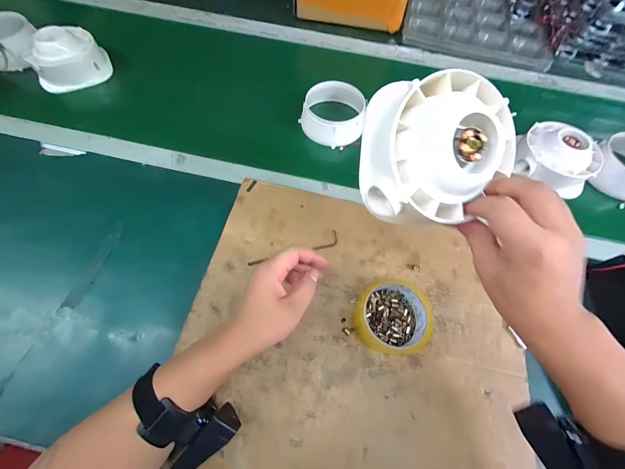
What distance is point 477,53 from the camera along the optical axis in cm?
65.1

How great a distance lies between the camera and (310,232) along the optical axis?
1.364 ft

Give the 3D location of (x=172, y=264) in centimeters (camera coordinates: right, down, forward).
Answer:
(-21.2, 4.5, 39.9)

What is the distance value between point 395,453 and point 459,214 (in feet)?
0.916

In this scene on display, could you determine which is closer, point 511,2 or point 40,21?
point 40,21

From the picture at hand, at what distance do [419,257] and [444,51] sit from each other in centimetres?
57.2

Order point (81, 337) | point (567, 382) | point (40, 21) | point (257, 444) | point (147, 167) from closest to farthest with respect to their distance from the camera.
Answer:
point (567, 382) < point (257, 444) < point (81, 337) < point (147, 167) < point (40, 21)

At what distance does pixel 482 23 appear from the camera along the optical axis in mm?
689

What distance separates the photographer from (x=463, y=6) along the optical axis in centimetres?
71.3

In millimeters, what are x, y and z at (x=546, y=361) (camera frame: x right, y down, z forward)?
(201, 109, 226)

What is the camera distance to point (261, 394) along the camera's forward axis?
1.059 ft

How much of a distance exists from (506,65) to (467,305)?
0.632 m

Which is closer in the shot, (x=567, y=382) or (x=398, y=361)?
(x=567, y=382)

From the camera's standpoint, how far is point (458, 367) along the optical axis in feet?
1.139

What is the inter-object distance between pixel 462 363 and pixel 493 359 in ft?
0.142

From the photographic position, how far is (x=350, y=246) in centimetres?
41.1

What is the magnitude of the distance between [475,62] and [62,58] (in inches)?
35.23

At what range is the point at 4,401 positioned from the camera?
31.3cm

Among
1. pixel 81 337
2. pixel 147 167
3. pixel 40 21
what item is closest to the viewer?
pixel 81 337

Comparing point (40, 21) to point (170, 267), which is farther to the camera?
point (40, 21)

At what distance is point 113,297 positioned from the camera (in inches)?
14.58

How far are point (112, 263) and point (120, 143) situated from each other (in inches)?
9.29

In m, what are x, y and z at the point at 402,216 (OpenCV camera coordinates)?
(0.145, -0.028, 0.422)
